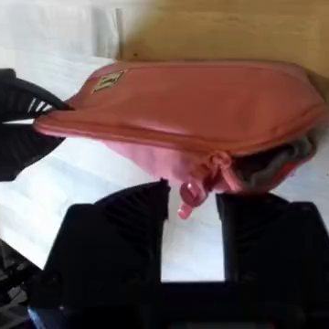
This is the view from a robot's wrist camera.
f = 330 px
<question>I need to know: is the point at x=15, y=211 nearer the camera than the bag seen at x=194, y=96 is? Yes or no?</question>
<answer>no</answer>
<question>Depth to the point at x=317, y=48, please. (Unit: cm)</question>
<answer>The camera is 21cm from the point at x=317, y=48.</answer>
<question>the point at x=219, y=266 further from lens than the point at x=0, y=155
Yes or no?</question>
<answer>yes</answer>
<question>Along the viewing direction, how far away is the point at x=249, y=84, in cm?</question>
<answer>Somewhere near 22cm.</answer>
